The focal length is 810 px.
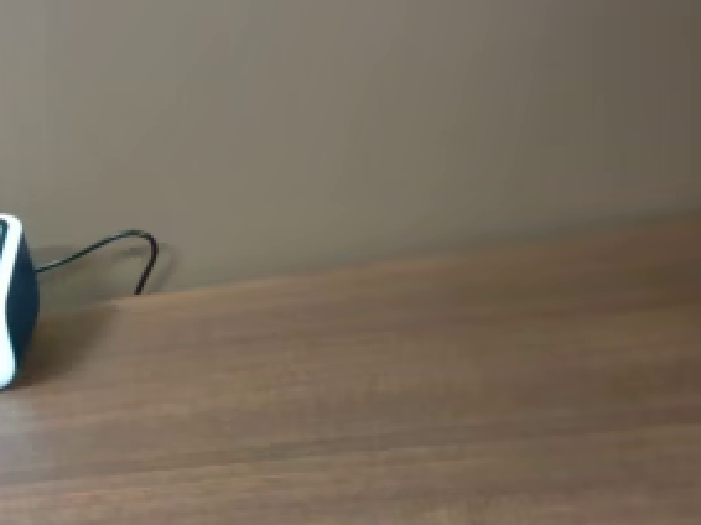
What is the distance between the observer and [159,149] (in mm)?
599

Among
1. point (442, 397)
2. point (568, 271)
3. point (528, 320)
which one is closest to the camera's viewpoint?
point (442, 397)

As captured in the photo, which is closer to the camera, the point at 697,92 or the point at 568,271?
the point at 568,271

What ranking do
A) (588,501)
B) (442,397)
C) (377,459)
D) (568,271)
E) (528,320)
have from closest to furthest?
(588,501) < (377,459) < (442,397) < (528,320) < (568,271)

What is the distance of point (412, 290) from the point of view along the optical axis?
0.58 meters

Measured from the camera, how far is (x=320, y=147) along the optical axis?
60.9 cm

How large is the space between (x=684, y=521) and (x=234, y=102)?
0.40 metres

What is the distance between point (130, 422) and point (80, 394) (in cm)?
5.4

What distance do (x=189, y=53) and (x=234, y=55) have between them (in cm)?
3.2

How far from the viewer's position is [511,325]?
0.52 metres

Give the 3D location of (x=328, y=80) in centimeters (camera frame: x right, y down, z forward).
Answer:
(-1.8, -13.1, 59.0)

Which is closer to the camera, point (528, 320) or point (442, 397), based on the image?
point (442, 397)

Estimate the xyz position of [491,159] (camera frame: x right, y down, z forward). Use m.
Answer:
(0.102, -0.076, 0.624)

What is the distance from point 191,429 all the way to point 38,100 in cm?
28.9

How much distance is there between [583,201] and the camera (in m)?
0.64

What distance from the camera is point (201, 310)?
58.6cm

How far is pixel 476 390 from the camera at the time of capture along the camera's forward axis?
1.506 feet

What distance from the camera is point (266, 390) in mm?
479

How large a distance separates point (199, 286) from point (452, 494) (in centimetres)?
32.5

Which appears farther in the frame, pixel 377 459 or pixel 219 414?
pixel 219 414

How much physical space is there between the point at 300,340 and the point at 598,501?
22.0 cm

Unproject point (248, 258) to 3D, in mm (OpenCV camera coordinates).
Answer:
(-82, -3, 639)

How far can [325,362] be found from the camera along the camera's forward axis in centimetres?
50.1
